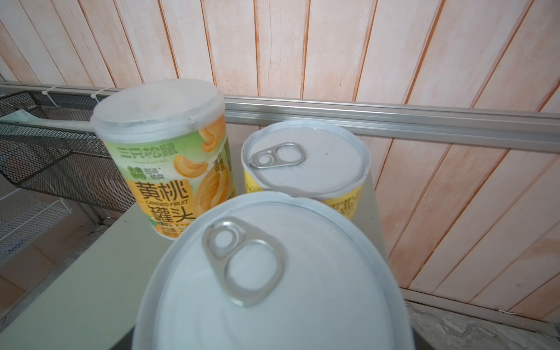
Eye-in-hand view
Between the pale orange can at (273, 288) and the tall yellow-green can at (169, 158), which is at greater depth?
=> the tall yellow-green can
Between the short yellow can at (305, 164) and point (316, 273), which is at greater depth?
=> the short yellow can at (305, 164)
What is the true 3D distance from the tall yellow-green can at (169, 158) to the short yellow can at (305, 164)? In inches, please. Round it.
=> about 3 in
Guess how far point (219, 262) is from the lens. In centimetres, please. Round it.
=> about 7 cm
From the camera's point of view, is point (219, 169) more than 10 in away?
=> nope
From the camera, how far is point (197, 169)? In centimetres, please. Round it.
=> about 12 cm
